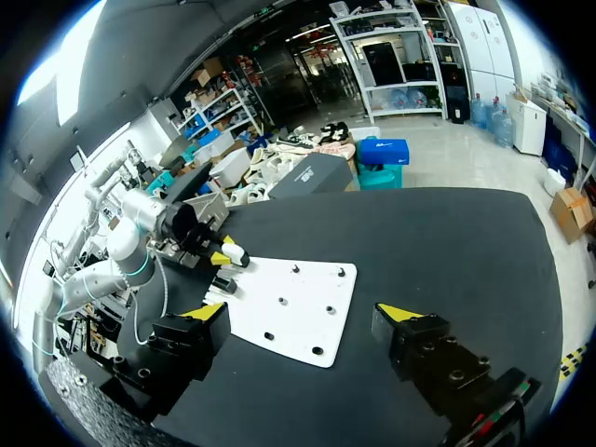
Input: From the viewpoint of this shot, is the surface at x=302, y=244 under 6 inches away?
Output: no
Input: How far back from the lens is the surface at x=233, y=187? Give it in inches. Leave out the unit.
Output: 71.8
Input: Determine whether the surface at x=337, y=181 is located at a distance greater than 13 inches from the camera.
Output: yes
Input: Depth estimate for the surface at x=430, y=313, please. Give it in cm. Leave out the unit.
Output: 20.0
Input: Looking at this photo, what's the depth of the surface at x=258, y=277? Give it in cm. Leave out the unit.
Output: 35.5
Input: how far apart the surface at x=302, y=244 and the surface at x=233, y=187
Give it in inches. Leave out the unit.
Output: 65.8
